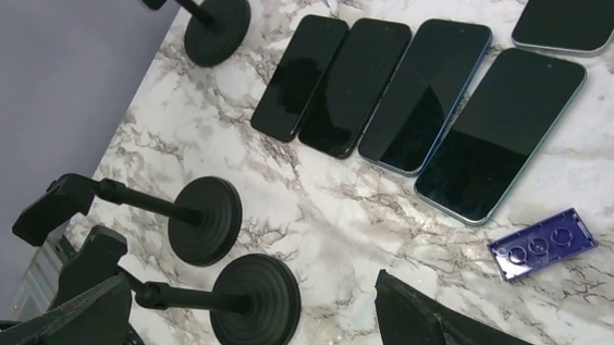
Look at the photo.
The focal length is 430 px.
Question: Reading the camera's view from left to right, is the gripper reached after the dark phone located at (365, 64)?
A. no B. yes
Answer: A

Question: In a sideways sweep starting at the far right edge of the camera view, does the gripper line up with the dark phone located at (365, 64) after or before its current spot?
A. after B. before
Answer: B

